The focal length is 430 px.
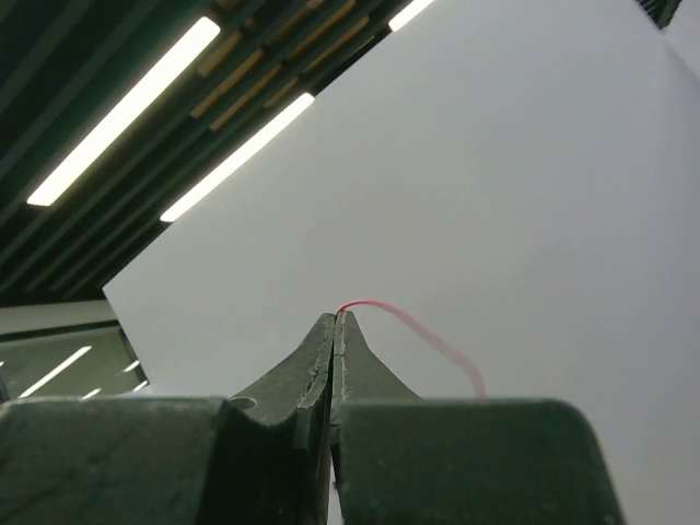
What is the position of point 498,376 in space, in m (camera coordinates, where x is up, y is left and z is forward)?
(-0.170, -0.223, 0.658)

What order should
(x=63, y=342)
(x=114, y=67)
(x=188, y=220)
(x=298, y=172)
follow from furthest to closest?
(x=63, y=342) > (x=114, y=67) > (x=188, y=220) > (x=298, y=172)

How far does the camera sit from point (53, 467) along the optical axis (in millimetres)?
31

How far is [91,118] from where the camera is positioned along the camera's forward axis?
5.088 ft

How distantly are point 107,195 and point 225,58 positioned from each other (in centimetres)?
81.8

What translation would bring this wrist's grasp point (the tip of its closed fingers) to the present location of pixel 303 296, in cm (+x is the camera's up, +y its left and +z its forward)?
(-3.6, 8.0, 60.9)

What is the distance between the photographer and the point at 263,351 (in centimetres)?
78.9

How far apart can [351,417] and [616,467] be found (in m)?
0.747

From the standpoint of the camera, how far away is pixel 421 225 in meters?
0.689

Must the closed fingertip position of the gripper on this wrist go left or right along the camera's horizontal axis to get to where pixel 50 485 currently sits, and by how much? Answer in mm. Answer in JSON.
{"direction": "left", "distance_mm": 16}

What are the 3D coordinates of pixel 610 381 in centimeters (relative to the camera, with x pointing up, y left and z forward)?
(-16.4, -36.8, 60.8)

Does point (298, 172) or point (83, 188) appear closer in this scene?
point (298, 172)

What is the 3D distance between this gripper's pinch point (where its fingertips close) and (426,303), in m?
0.556

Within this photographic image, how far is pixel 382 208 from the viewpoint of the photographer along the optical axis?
27.90 inches

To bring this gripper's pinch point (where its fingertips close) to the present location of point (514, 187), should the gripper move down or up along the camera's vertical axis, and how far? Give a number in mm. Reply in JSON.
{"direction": "up", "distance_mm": 135}

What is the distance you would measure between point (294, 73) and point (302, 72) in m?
0.037

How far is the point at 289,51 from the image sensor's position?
70.08 inches

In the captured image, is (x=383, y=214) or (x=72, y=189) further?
(x=72, y=189)

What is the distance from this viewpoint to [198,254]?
830mm

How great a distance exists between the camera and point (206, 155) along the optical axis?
200.4cm

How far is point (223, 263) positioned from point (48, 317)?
9.940 ft

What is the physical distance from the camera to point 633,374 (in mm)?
598

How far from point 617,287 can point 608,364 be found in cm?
11.1

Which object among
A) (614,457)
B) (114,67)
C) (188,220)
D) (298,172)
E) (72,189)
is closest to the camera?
(614,457)

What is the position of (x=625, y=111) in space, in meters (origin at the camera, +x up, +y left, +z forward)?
(0.215, -0.380, 0.594)

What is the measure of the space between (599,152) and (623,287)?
7.57 inches
